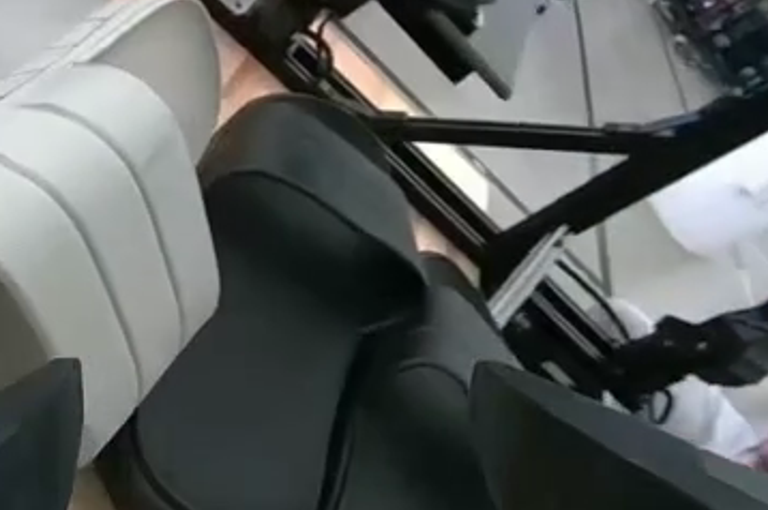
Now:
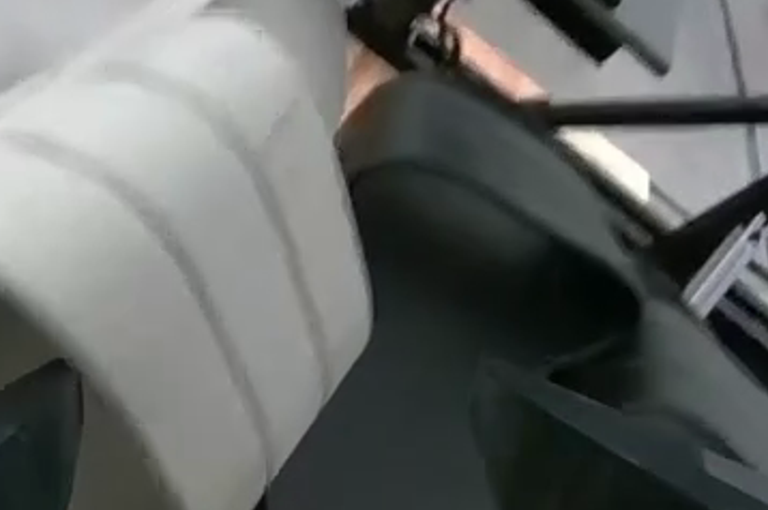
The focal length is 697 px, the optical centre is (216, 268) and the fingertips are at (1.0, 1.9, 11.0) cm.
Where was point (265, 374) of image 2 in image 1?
[140, 327]
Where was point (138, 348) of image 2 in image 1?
[62, 302]
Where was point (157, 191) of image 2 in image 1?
[71, 199]
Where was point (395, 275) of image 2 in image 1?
[249, 255]
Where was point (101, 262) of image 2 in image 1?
[34, 245]
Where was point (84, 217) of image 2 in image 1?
[29, 211]
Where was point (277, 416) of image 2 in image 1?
[147, 358]
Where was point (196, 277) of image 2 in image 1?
[99, 259]
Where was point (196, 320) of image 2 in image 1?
[99, 287]
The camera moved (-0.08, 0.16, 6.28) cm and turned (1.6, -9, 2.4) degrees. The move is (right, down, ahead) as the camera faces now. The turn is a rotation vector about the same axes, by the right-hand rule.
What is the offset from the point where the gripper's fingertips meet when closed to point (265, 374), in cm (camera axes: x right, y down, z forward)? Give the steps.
In image 1: (140, 327)
Lens distortion: small
Corrected for the turn = (140, 327) rotated by (-1.6, 9, -2.4) degrees = (253, 347)
Disparity in y = 347 - 374 = -27 px
Pixels from centre = 347 - 268 = 79 px
Depth = (focal length * move down - pixels from centre * move ahead) / disparity = (697 * 0.16 - 79 * 6.28) / (-27) = (111.52 - 496.12) / (-27) = -384.6 / (-27) = 14.2 cm
Right of the camera = (x - centre x) * depth / focal length = (265 - 216) * 14.2 / 697 = 1.0 cm
Down from the camera = (y - centre y) * depth / focal length = (374 - 268) * 14.2 / 697 = 2.2 cm
Offset = (right, down, depth) - fingertips = (1.0, 2.2, 14.2) - (1.0, 1.9, 11.0) = (0.0, 0.3, 3.2) cm
Would the fingertips close on that exact spot? no
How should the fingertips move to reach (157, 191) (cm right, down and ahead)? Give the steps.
In image 1: (71, 199)
Lens distortion: small
Corrected for the turn = (71, 199) rotated by (-1.6, 9, -2.4) degrees = (180, 224)
Disparity in y = 224 - 191 = 33 px
Pixels from centre = 224 - 268 = -44 px
Depth = (focal length * move down - pixels from centre * move ahead) / disparity = (697 * 0.16 - (-44) * 6.28) / 33 = (111.52 - (-276.32)) / 33 = 387.84 / 33 = 11.8 cm
Right of the camera = (x - centre x) * depth / focal length = (157 - 216) * 11.8 / 697 = -1.0 cm
Down from the camera = (y - centre y) * depth / focal length = (191 - 268) * 11.8 / 697 = -1.3 cm
Offset = (right, down, depth) - fingertips = (-1.0, -1.3, 11.8) - (1.0, 1.9, 11.0) = (-2.0, -3.2, 0.8) cm
Would the fingertips close on that exact spot? no
